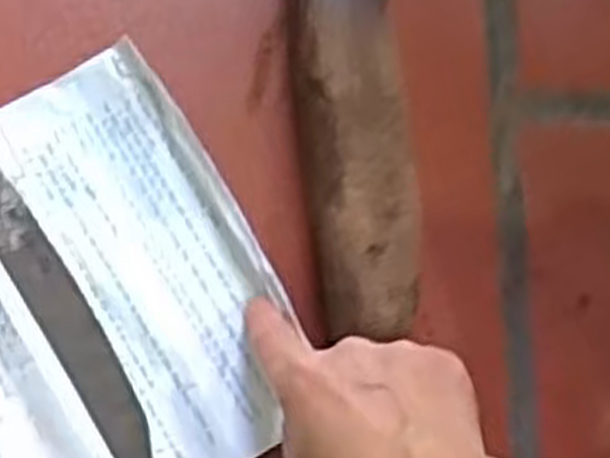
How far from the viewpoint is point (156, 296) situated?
53.7 centimetres

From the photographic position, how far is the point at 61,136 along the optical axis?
555 mm

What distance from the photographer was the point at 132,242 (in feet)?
1.784

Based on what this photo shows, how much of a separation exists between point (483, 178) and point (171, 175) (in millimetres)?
164

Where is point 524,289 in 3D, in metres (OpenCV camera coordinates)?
(0.110, 0.030, 0.577)

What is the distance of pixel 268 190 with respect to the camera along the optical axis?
56.0cm

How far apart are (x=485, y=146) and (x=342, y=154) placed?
0.106 metres

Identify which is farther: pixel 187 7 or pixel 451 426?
pixel 187 7

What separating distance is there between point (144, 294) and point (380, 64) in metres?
0.157

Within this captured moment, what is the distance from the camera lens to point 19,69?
1.844 ft

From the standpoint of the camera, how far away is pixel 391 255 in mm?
511

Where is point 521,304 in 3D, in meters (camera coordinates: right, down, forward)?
(0.107, 0.038, 0.572)

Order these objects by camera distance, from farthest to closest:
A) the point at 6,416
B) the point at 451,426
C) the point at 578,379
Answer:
the point at 578,379
the point at 6,416
the point at 451,426

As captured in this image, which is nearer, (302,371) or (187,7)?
(302,371)

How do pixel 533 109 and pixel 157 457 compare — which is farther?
pixel 533 109

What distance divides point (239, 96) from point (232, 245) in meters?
0.082

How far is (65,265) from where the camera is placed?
0.533 metres

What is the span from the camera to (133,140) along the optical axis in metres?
0.558

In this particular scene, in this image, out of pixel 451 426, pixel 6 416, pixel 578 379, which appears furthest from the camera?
pixel 578 379

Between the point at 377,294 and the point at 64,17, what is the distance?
0.217 m

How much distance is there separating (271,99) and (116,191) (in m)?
0.094

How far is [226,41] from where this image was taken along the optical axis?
59.2 centimetres

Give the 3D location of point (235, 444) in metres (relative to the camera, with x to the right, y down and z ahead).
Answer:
(-0.033, 0.100, 0.521)
